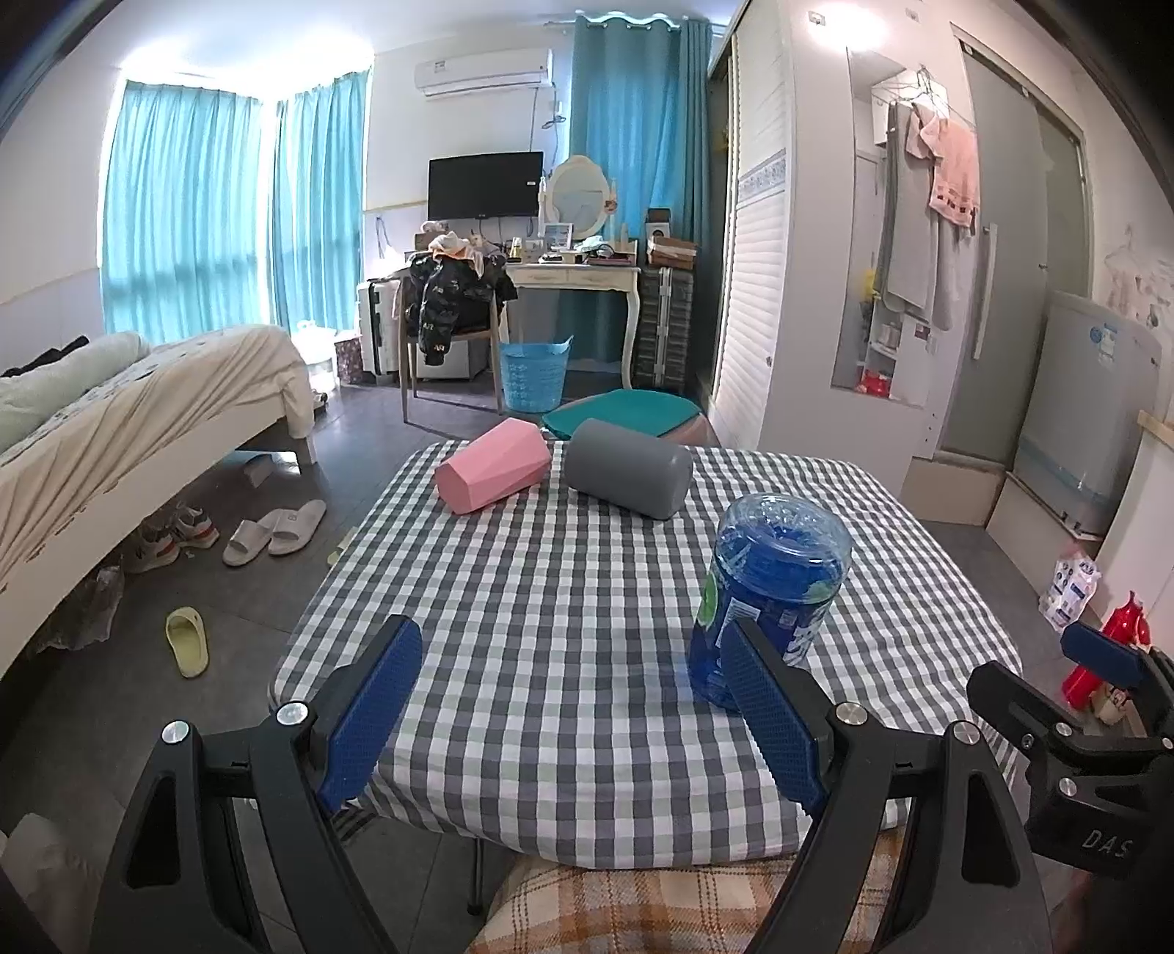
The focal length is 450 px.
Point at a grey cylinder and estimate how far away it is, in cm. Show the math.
Position in the image: (637, 472)
Opposite edges: (614, 503), (639, 433)
Size in pixels = sqrt((639 - 614)**2 + (503 - 433)**2) = 74 px
Actual size ~ 6.6 cm
Depth = focal length * actual size / size in pixels = 450 * 6.6 / 74 = 40.1 cm
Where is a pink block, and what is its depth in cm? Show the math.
Position in the image: (507, 459)
Opposite edges: (437, 489), (544, 441)
Size in pixels = sqrt((544 - 437)**2 + (489 - 441)**2) = 117 px
Actual size ~ 10.9 cm
Depth = focal length * actual size / size in pixels = 450 * 10.9 / 117 = 41.9 cm
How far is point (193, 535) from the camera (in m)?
1.070
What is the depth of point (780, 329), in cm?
113.3
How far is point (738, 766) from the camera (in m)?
0.197
